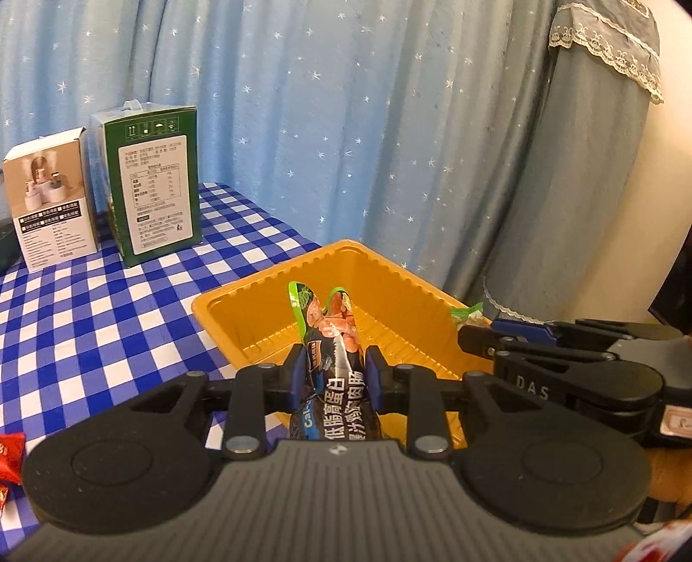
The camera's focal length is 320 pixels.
dist the surface at (201,185) to the surface at (528,215)? In inches, please.
39.2 inches

Measure the surface at (104,337) to the surface at (350,231), straight line. In inches, please.
33.3 inches

Could you work out the distance between the surface at (151,113) and the surface at (536,39)? In inches, please.
46.4 inches

Is the surface at (528,215) at a shallower depth than the surface at (104,337)? (yes/no)
no

The surface at (350,231) is how far from the camera? In inches, please.
41.0 inches

How much further from the lens than the surface at (151,113) is the surface at (536,39)? In inches, please.
16.6 inches

Which one is farther, camera-wise: the surface at (201,185) or the surface at (109,255)?
the surface at (201,185)

